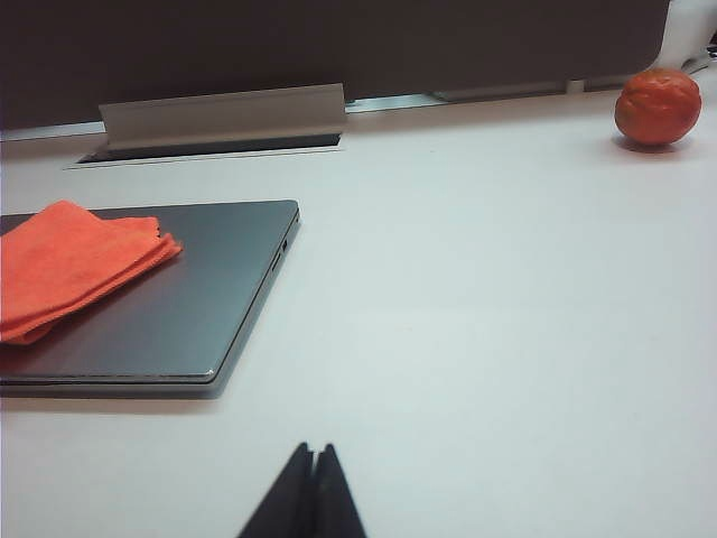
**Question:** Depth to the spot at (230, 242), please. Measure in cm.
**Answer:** 43 cm.

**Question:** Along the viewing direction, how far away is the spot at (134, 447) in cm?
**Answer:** 28 cm.

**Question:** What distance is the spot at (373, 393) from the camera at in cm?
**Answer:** 29 cm.

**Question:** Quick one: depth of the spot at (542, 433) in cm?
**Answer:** 26 cm.

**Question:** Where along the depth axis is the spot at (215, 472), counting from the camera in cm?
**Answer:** 26 cm.

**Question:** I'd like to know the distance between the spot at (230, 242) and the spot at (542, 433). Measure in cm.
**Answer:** 28 cm.

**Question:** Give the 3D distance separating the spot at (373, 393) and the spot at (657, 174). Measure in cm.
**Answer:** 38 cm.

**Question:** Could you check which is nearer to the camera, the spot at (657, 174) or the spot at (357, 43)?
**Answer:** The spot at (657, 174).

